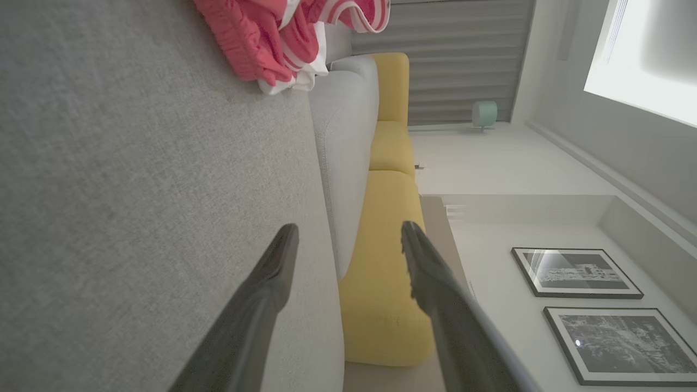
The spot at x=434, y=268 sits 3.2 inches from the camera.
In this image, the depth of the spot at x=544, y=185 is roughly 84.0 inches.
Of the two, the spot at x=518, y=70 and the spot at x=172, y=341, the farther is the spot at x=518, y=70.
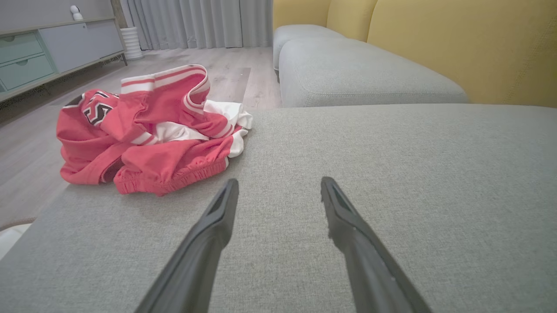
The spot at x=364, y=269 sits 2.5 inches from the camera.
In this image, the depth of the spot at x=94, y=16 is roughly 91.3 inches.
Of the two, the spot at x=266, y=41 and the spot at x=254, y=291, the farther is the spot at x=266, y=41.
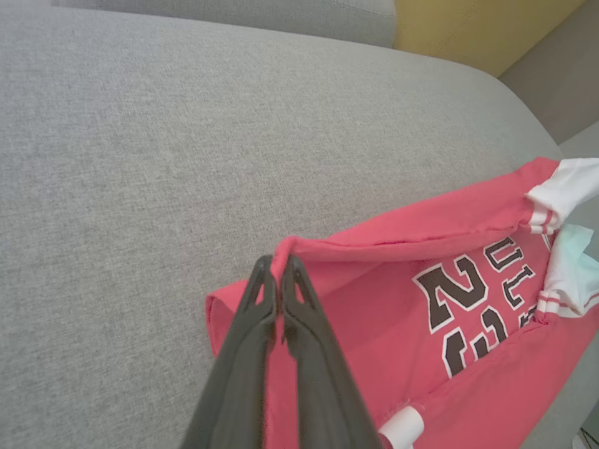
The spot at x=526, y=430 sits 8.4 inches from the camera.
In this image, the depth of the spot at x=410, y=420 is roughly 6.1 inches.
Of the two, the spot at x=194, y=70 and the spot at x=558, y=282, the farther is the spot at x=558, y=282.
